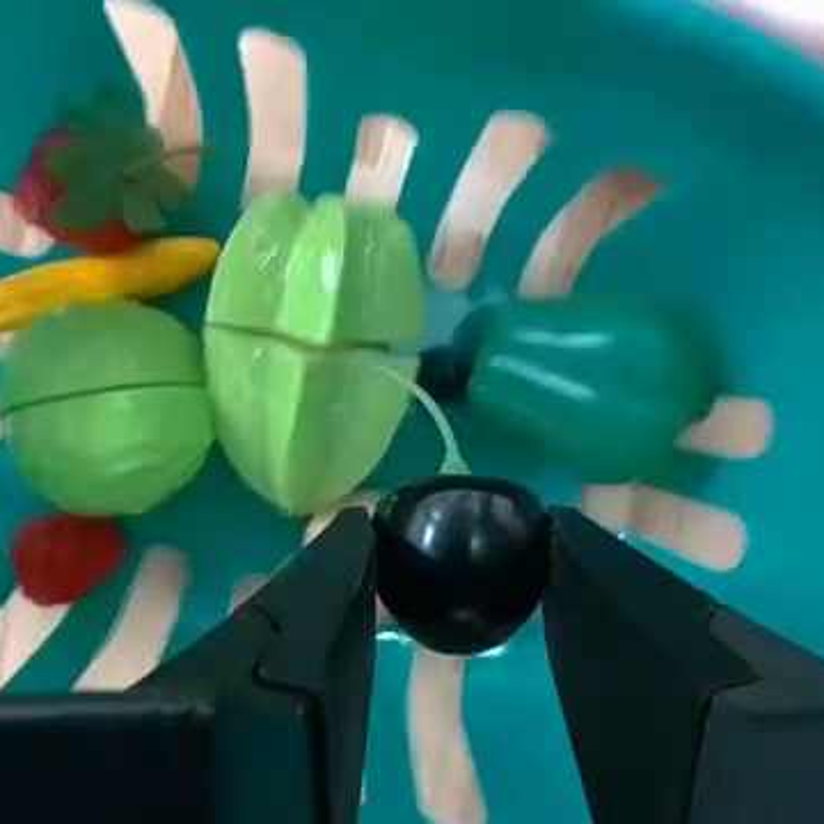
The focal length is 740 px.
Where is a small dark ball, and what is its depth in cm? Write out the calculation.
Position in the image: (461, 527)
Edge pixels: (461, 477), (461, 653)
Size in the image = 653 - 477 = 176 px
True size ≈ 2.4 cm
Distance from the camera = focal length · true size / size in the image = 740 · 2.4 / 176 = 10.1 cm
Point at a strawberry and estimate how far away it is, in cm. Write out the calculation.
Position in the image: (94, 193)
Edge pixels: (67, 240), (144, 118)
Size in the image = √((144 - 67)² + (240 - 118)²) = 144 px
True size ≈ 3.4 cm
Distance from the camera = focal length · true size / size in the image = 740 · 3.4 / 144 = 17.5 cm
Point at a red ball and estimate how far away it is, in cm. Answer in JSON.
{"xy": [69, 545], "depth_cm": 18.4}
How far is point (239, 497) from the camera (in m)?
0.203
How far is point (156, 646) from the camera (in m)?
0.203
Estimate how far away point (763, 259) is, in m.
0.150
